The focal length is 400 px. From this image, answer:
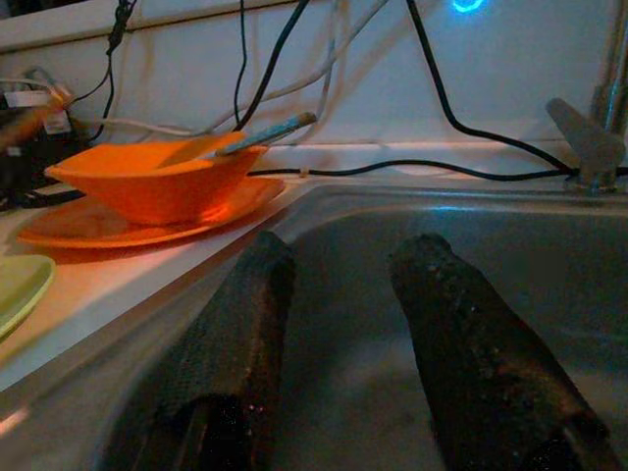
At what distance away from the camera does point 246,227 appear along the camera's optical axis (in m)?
0.33

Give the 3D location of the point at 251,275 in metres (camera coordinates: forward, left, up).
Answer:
(0.079, 0.012, -0.009)

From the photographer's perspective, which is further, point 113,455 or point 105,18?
point 105,18

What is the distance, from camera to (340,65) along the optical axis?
1.434 ft

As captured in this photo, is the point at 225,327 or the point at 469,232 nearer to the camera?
the point at 225,327

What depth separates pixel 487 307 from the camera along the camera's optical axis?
0.225 ft

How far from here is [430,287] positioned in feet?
0.26

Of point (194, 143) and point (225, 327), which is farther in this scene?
point (194, 143)

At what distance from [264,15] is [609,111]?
358 mm

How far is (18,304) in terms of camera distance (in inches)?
8.51

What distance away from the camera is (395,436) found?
1.090 feet

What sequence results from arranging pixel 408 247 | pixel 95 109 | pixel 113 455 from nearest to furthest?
pixel 408 247 → pixel 113 455 → pixel 95 109

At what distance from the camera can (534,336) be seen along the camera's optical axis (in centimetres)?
6.5

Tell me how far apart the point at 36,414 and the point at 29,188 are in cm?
44.9

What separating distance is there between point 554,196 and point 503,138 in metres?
0.07

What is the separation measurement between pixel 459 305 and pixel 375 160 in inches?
15.85

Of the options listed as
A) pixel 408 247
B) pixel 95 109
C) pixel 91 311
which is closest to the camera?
pixel 408 247

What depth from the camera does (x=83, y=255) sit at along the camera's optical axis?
0.989 ft

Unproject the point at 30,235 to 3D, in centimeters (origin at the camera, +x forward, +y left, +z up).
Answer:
(32.0, 23.4, -0.3)

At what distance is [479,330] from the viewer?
2.55 inches

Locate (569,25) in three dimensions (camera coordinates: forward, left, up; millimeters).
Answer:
(345, -230, 186)

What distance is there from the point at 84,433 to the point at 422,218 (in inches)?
12.01

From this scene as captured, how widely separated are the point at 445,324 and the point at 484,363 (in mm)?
12
